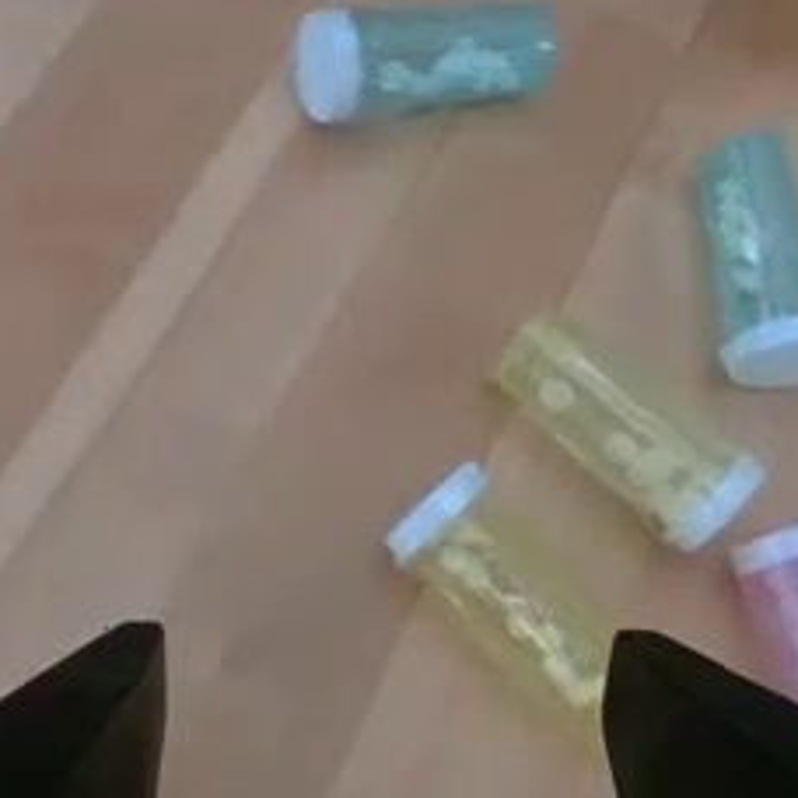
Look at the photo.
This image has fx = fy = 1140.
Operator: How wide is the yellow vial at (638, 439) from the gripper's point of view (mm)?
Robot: 24 mm
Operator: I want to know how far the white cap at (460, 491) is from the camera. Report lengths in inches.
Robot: 9.3 in
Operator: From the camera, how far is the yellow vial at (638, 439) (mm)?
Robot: 254 mm
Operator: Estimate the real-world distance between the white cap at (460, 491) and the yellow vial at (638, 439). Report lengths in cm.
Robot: 4.8 cm
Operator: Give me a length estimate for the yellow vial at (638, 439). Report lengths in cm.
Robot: 6.1 cm
